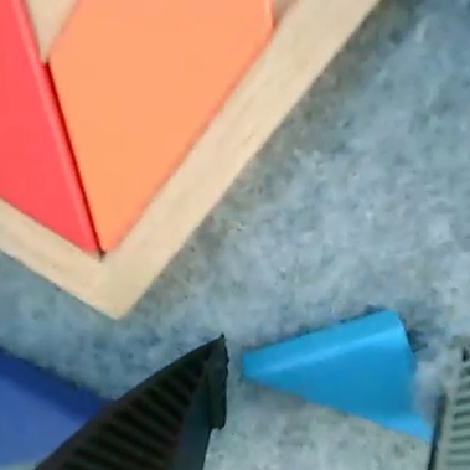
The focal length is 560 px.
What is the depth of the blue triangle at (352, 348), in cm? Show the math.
Actual size ≈ 2.1 cm
Edges: (333, 407), (364, 316)
Apparent size = √((364 − 333)² + (407 − 316)²) = 96 px
Depth = focal length × actual size ÷ apparent size = 560 × 2.1 ÷ 96 = 12.2 cm
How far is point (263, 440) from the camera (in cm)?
13.6
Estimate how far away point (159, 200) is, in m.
0.099
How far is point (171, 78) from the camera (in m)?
0.088
